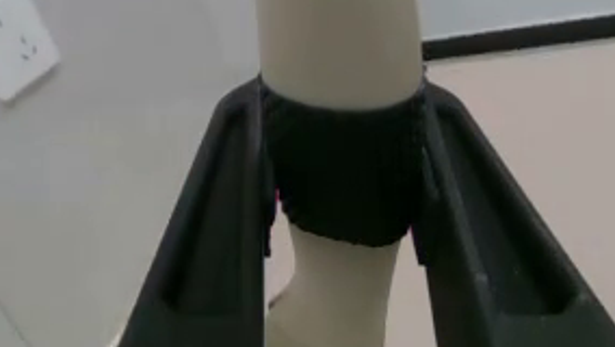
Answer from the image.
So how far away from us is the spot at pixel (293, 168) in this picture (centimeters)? Maybe 10.1 cm.
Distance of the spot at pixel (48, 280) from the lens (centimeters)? Depth: 67.2 cm.
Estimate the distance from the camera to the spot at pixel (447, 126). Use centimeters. 10.4 cm or so.
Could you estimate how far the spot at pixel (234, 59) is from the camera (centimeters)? That's 103.3 cm.
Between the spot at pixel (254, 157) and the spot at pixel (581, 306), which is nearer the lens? The spot at pixel (581, 306) is closer.
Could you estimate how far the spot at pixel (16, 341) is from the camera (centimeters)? The depth is 63.0 cm.
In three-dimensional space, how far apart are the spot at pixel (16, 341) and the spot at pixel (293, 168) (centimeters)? I'd say 60.9 cm.
